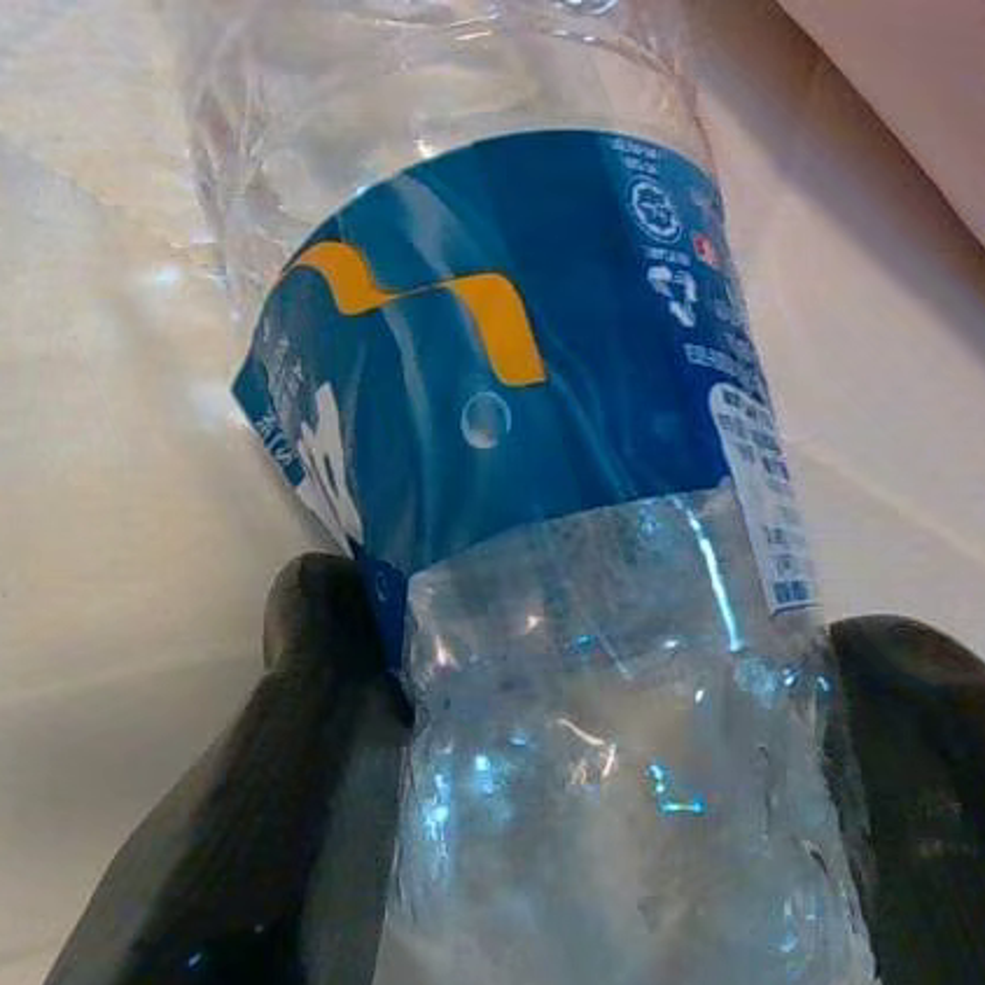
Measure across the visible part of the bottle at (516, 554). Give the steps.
Real span ≈ 4.1 cm
Edge pixels: (369, 589), (789, 490)
Span in pixels = √((789 − 369)² + (589 − 490)²) = 432 px
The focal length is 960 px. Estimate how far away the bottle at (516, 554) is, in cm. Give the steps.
Depth = focal length × real span / span in pixels = 960 × 4.1 / 432 = 9.1 cm
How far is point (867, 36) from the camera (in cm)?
13.7
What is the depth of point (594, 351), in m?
0.085
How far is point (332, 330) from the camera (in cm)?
9.2
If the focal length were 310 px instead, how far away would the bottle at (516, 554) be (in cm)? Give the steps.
Depth = focal length × real span / span in pixels = 310 × 4.1 / 432 = 2.9 cm
